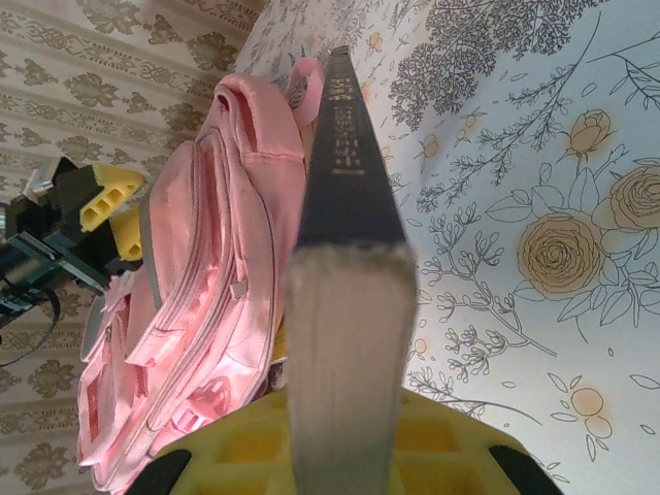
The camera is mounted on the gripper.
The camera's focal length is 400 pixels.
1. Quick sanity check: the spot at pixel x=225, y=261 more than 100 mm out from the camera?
Yes.
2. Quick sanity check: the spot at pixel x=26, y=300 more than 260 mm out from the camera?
Yes.
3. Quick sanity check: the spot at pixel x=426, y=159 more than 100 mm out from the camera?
Yes.
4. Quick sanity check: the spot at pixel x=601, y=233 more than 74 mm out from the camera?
Yes.
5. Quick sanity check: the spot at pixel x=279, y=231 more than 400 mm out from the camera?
No.
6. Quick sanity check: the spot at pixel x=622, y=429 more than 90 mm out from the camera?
Yes.
